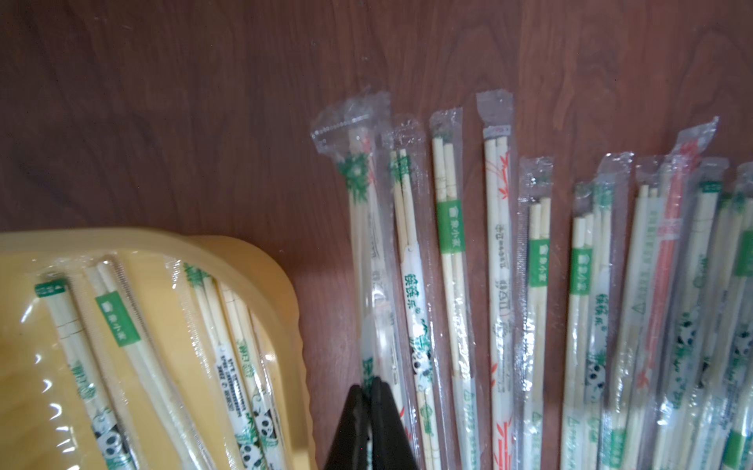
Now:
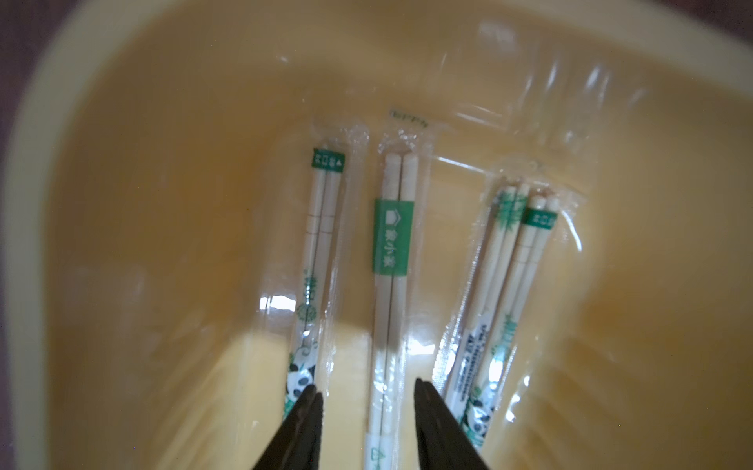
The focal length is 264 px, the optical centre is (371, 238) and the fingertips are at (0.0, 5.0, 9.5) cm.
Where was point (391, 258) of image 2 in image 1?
[121, 333]
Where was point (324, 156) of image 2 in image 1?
[42, 288]
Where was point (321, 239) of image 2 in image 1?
[72, 339]
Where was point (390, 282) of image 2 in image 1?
[134, 349]
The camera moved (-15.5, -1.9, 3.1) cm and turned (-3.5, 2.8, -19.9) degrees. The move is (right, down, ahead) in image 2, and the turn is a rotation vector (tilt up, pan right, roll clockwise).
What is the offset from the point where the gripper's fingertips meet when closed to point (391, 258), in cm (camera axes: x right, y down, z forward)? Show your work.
In image 1: (121, 333)
Lens distortion: small
With the camera's turn undone = (121, 333) rotated by (3.5, -2.8, 19.9) degrees = (82, 224)
Parallax in x = 82 − 391 = -309 px
Pixels from centre = 82 − 371 = -289 px
Depth = (focal length × move right − pixels from centre × move ahead) ÷ parallax = (264 × (-15.5) − (-289) × 3.1) ÷ (-309) = (-4092 − (-895.9)) ÷ (-309) = -3196.1 ÷ (-309) = 10.3 cm
Right of the camera = (x − centre x) × depth ÷ focal length = (391 − 371) × 10.3 ÷ 264 = 0.8 cm
Down from the camera = (y − centre y) × depth ÷ focal length = (258 − 238) × 10.3 ÷ 264 = 0.8 cm
From the fingertips = (right, down, depth) − fingertips = (0.8, 0.8, 10.3) − (0.0, 5.0, 9.5) = (0.8, -4.2, 0.8) cm
Would the fingertips close on that exact spot? no
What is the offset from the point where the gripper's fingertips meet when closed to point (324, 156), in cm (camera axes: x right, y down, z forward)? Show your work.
In image 1: (42, 288)
Lens distortion: small
With the camera's turn undone = (42, 288) rotated by (3.5, -2.8, 19.9) degrees = (11, 150)
Parallax in x = 11 − 324 = -313 px
Pixels from centre = 11 − 371 = -360 px
Depth = (focal length × move right − pixels from centre × move ahead) ÷ parallax = (264 × (-15.5) − (-360) × 3.1) ÷ (-313) = (-4092 − (-1116)) ÷ (-313) = -2976 ÷ (-313) = 9.5 cm
Right of the camera ≈ -1.7 cm
Down from the camera ≈ -2.7 cm
From the fingertips = (right, down, depth) − fingertips = (-1.7, -2.7, 9.5) − (0.0, 5.0, 9.5) = (-1.7, -7.7, 0.0) cm
Would the fingertips close on that exact spot? no
